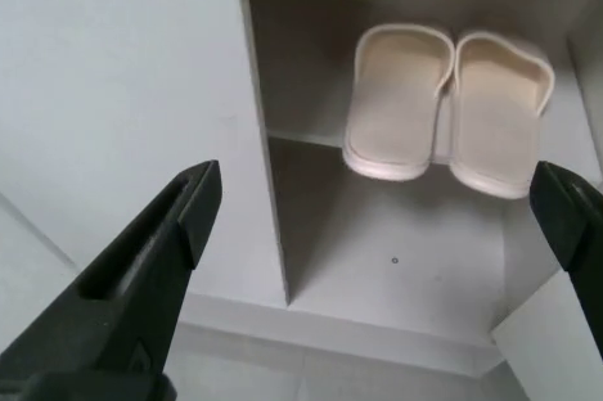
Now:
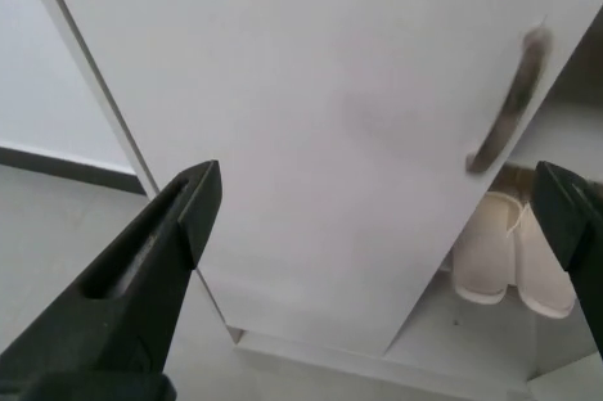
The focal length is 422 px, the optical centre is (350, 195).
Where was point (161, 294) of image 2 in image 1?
on the gripper
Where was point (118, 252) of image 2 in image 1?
on the gripper
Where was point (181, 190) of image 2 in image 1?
on the gripper
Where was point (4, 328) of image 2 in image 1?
out of view
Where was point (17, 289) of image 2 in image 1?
out of view
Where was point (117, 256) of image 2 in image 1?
on the gripper
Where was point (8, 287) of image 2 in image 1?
out of view
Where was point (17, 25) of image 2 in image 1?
out of view
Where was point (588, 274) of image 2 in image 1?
on the gripper
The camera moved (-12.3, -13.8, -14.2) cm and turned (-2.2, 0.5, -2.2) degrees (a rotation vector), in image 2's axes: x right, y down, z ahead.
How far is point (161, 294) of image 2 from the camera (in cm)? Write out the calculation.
In image 1: it moves with the camera, so can't triangulate
Depth ≈ 8.6 cm
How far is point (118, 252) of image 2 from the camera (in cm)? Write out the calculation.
In image 1: it moves with the camera, so can't triangulate
Depth ≈ 8.4 cm
